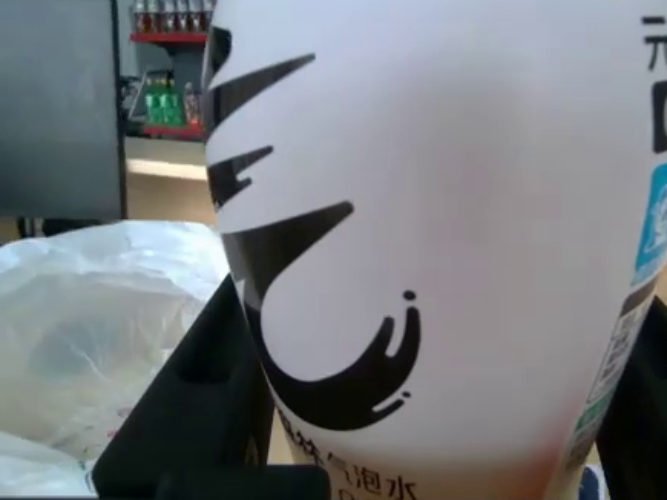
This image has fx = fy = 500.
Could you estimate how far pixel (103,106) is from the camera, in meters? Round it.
0.67 m
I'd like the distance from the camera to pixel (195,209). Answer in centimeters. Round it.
80 cm
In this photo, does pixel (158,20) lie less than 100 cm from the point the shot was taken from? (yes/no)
no
